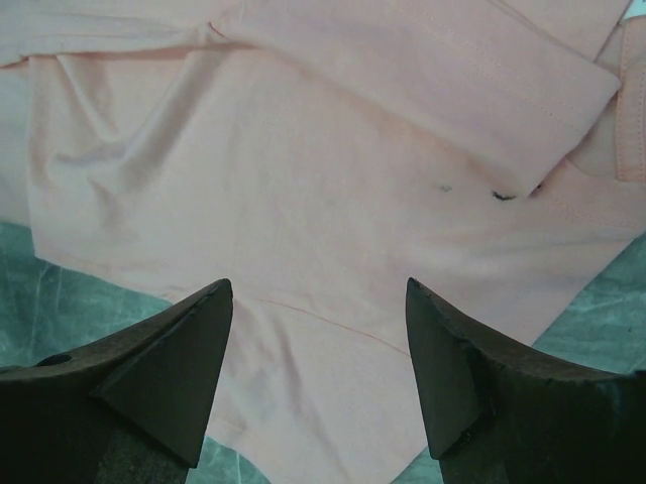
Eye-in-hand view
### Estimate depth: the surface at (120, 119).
about 31.5cm

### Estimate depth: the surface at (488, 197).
about 21.4cm

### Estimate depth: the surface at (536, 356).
about 7.9cm

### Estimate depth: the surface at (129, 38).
about 29.8cm

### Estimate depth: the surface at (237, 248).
about 28.8cm

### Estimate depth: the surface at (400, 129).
about 22.8cm

